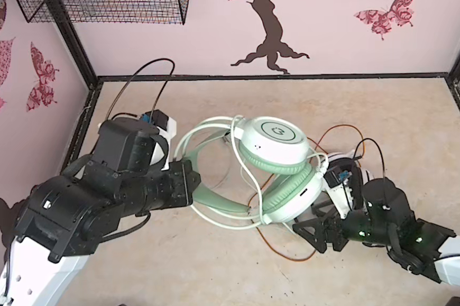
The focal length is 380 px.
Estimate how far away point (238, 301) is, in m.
0.815
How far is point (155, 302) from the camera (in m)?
0.818
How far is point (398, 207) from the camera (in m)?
0.625
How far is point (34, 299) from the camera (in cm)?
37.9
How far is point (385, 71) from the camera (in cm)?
124.1
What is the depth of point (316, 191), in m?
0.551
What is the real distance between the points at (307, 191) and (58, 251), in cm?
31.2
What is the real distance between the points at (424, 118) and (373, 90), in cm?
17.3
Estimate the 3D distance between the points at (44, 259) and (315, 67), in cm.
101.2
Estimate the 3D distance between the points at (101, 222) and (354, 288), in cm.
62.2
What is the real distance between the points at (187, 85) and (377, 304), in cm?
81.5
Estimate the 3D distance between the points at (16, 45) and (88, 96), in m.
0.381
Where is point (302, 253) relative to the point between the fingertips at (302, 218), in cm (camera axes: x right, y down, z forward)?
0.8, 10.3, 7.8
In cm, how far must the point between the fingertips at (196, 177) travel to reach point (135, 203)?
17.8
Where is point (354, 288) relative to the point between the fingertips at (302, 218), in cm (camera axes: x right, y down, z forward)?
11.6, 16.1, 3.2
